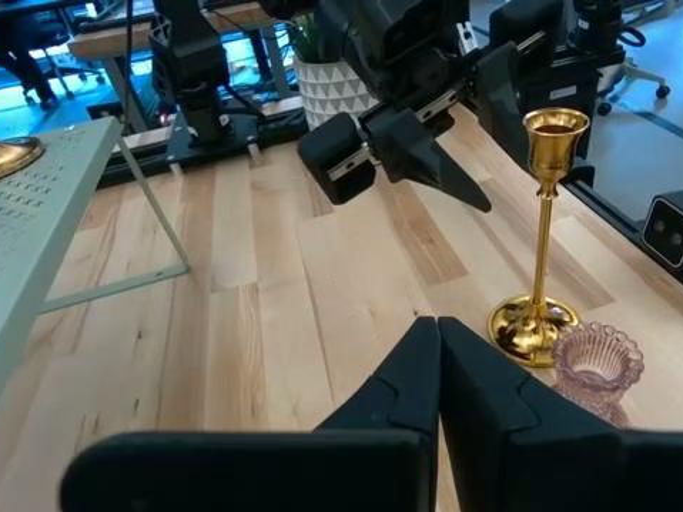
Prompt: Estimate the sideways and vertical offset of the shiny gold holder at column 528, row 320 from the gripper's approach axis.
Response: Right: 8.2 centimetres, down: 9.5 centimetres

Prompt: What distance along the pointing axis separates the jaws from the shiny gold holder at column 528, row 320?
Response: 19.7 centimetres

